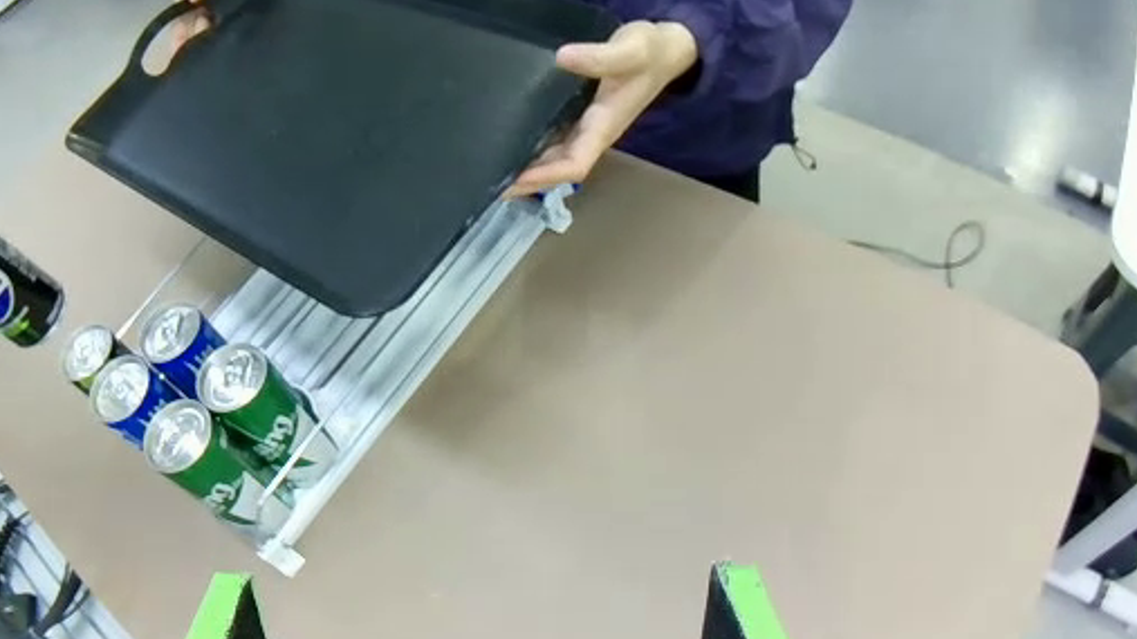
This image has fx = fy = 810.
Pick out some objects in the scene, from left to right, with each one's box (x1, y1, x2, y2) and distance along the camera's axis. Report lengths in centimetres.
- blue soda can: [90, 354, 177, 448], 52.0 cm
- blue soda can: [139, 305, 227, 401], 53.6 cm
- green soda can: [144, 399, 271, 527], 48.6 cm
- green soda can: [197, 343, 336, 487], 50.3 cm
- white metal rack: [213, 191, 570, 576], 65.5 cm

